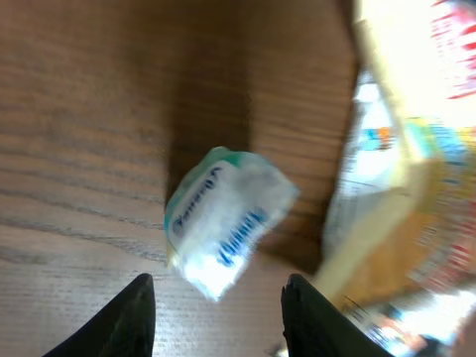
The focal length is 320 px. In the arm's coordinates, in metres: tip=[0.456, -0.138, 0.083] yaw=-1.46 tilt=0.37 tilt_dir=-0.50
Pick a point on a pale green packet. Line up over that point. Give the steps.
Pale green packet: pixel (232, 198)
Spot straight below the gripper: (198, 257)
Offset right in the picture ≈ 0.012 m
Offset up in the picture ≈ 0.022 m
Picture right, in the arm's axes = (cos(yaw), sin(yaw)) = (cos(-1.46), sin(-1.46)) = (0.111, -0.994)
Picture up, in the arm's axes = (-sin(yaw), cos(yaw)) = (0.994, 0.111)
Move = offset right × picture right + offset up × picture up = 0.012 × (0.111, -0.994) + 0.022 × (0.994, 0.111) = (0.023, -0.009) m
Goal = tip + move = (0.456, -0.138) + (0.023, -0.009) = (0.479, -0.147) m
Distance to move = √(0.023² + (-0.009)²) = 0.025 m
Lined up before moving (within 0.02 m)? 0.025 ≥ 0.02, so no
